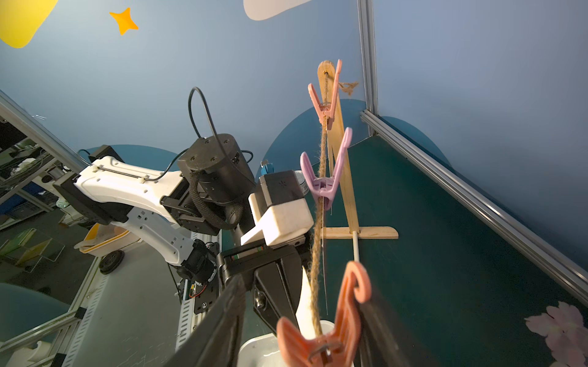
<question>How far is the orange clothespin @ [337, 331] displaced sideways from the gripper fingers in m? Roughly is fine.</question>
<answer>Right 0.02 meters.</answer>
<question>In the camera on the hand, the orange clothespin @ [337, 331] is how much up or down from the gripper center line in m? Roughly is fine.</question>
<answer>Down 0.01 meters.</answer>
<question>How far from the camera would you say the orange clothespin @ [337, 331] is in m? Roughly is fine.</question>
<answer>0.09 meters.</answer>
